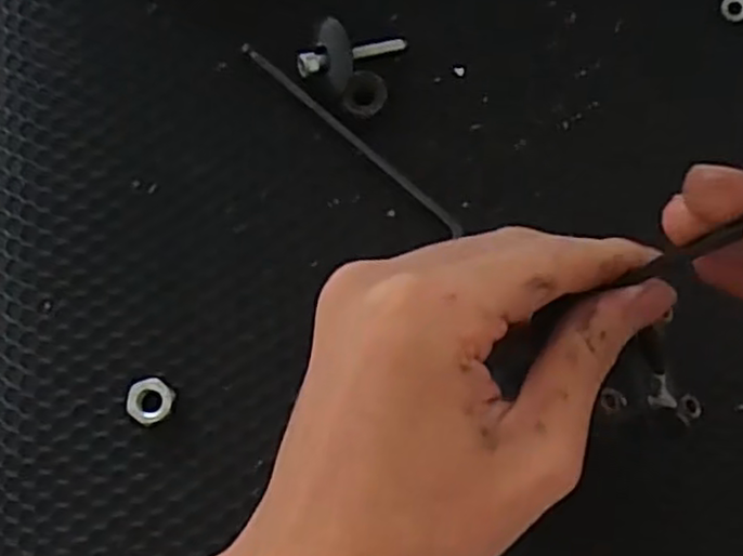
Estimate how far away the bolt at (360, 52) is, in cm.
30.4
